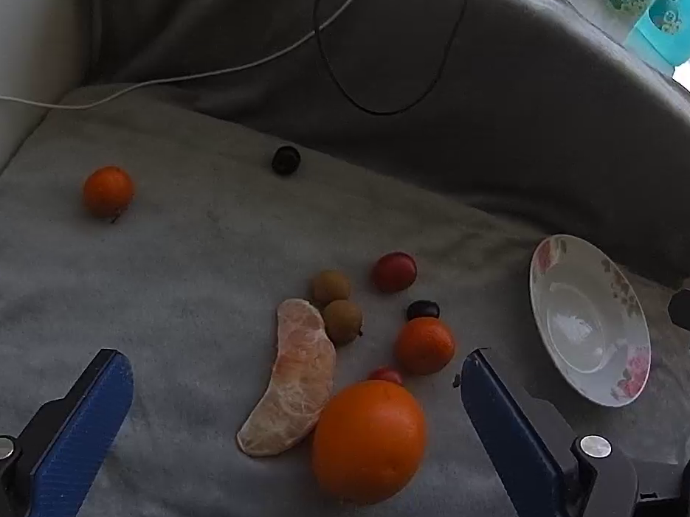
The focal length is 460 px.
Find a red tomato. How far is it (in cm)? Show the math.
Pixel: (393, 270)
Endpoints: (370, 280), (417, 265)
Size in pixels = √((417 − 370)² + (280 − 265)²) = 49 px
True size ≈ 3.8 cm
Depth = focal length × true size ÷ size in pixels = 460 × 3.8 ÷ 49 = 35.7 cm
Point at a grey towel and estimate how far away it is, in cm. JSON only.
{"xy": [174, 299], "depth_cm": 29.5}
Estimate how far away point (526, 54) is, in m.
0.332
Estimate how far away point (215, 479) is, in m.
0.233
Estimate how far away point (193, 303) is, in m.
0.298
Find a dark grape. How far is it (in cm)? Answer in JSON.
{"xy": [423, 309], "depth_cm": 32.9}
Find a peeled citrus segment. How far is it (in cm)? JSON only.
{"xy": [288, 401], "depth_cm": 26.0}
